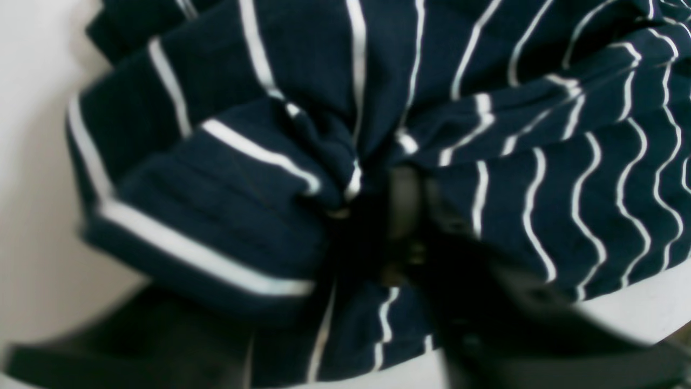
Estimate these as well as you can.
1. Camera-to-point at 38,216 range? Measure in mm. Return JSON.
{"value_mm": 99}
2. is the point at 33,282 closer than 50mm to the camera
Return JSON.
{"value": false}
3. how far away is the point at 71,186 from the camera in this shot
Measure in mm. Return JSON.
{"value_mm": 99}
4. Next, the distance between the point at 38,201 and the point at 39,252. Measure in mm. Return JSON.
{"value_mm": 18}
